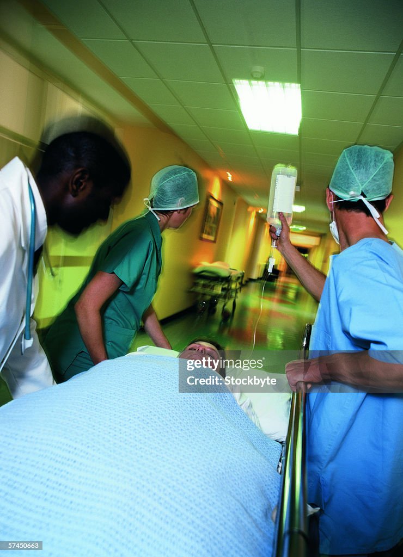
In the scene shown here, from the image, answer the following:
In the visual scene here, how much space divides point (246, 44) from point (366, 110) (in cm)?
134

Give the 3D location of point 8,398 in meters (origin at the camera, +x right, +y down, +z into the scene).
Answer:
(-1.37, 0.86, 2.38)

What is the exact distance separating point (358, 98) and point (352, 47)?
28.4 inches

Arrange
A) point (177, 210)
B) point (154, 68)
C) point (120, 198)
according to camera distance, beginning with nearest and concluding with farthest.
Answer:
point (120, 198), point (177, 210), point (154, 68)

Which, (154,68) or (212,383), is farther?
(154,68)

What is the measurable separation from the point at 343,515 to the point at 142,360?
82cm

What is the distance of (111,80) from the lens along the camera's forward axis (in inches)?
131

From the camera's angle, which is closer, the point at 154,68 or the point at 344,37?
the point at 344,37

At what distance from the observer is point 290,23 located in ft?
6.73

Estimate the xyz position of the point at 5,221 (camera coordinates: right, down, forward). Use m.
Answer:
(-0.48, -0.14, 0.82)

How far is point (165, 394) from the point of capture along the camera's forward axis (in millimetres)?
1050

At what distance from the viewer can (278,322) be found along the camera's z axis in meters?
7.09

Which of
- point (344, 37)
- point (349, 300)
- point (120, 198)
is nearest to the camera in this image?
point (349, 300)

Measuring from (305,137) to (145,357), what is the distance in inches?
141

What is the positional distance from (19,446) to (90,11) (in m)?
2.72

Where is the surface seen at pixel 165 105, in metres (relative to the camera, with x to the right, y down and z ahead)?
(-0.41, -1.96, 3.79)

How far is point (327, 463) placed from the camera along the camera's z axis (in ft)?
3.38

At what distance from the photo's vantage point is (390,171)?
1165 mm

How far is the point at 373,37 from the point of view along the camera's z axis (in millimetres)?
2061

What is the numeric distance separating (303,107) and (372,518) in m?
3.23

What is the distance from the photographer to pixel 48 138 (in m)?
1.05

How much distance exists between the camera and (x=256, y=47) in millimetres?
2373

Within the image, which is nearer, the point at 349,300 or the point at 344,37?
the point at 349,300
